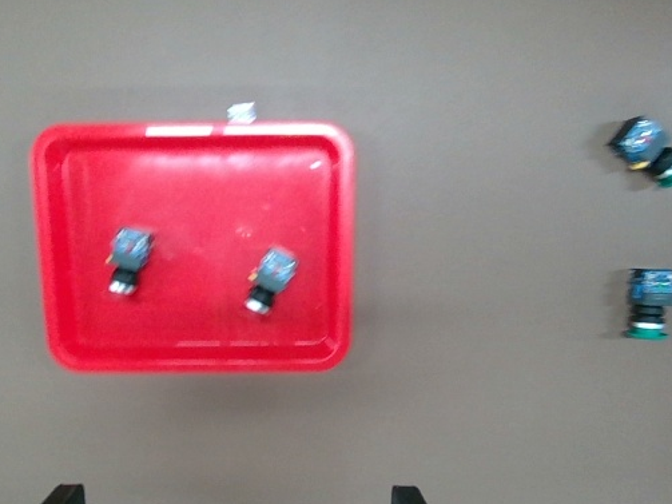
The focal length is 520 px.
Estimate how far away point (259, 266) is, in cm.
57.2
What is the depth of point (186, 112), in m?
0.55
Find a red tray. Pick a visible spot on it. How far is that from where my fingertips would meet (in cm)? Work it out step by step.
Where the fingertips would meet: pixel (240, 497), depth ≈ 16.4 cm
Red tray: pixel (195, 336), depth ≈ 59.1 cm
Ahead = object depth − fingertip depth = 59.1 − 16.4 = 42.7 cm
Right of the fingertips ≈ -7.7 cm
Down from the fingertips ≈ -2.3 cm
Distance = √(ahead² + right² + down²) = √(42.7² + (-7.7)² + (-2.3)²) = 43.4 cm
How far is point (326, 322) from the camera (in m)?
0.59
